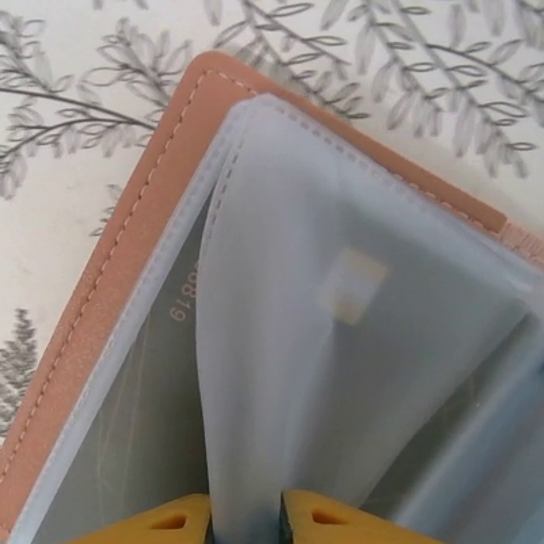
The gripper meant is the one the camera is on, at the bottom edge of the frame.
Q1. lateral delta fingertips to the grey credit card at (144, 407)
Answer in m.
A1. 0.019m left

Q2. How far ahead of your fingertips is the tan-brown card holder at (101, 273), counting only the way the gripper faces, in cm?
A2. approximately 2.7cm

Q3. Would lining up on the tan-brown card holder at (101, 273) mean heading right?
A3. no

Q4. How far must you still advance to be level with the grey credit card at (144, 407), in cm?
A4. approximately 1.4cm

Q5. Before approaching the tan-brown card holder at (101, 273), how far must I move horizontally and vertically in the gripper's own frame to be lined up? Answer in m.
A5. 0.028m left and 0.036m up

